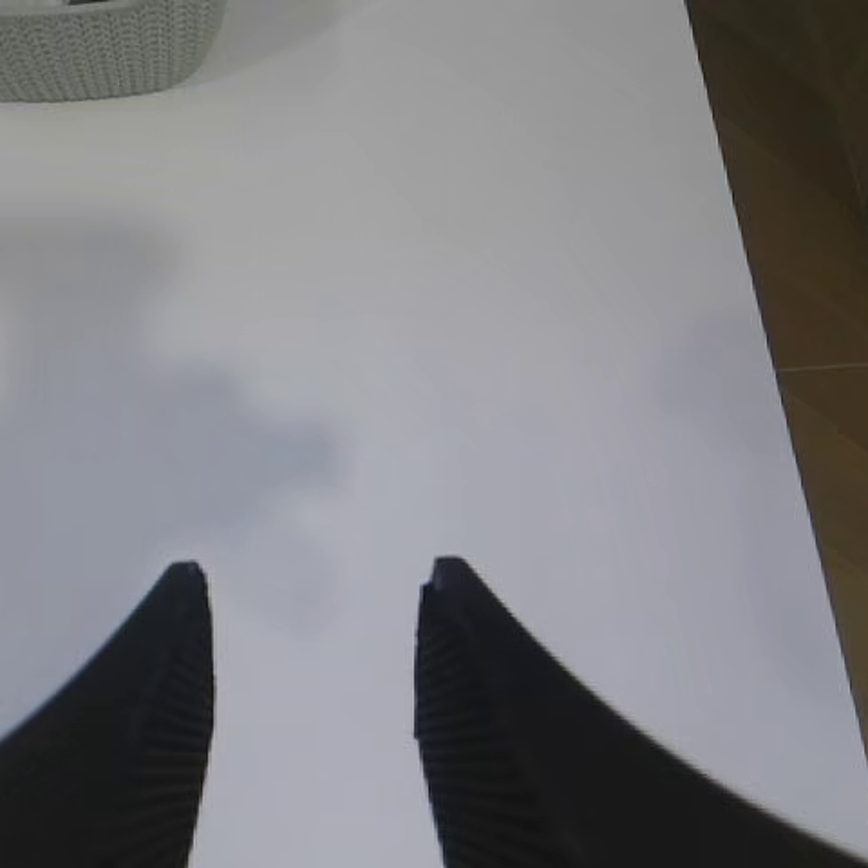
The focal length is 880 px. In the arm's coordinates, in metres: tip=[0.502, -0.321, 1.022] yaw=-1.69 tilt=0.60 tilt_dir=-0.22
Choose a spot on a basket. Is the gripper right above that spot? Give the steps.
Basket: pixel (113, 46)
Spot straight below the gripper: (260, 566)
Gap right in the picture ≈ -0.060 m
Gap up in the picture ≈ 0.204 m
Picture right, in the arm's axes = (cos(yaw), sin(yaw)) = (cos(-1.69), sin(-1.69)) = (-0.119, -0.993)
Picture up, in the arm's axes = (-sin(yaw), cos(yaw)) = (0.993, -0.119)
Move = gap right · picture right + gap up · picture up = -0.060 · (-0.119, -0.993) + 0.204 · (0.993, -0.119) = (0.210, 0.035) m
Target = tip + move = (0.502, -0.321) + (0.210, 0.035) = (0.712, -0.286) m
Length of the move = √(0.210² + 0.035²) = 0.213 m
Lined up (within 0.02 m)? 0.213 ≥ 0.02, so no
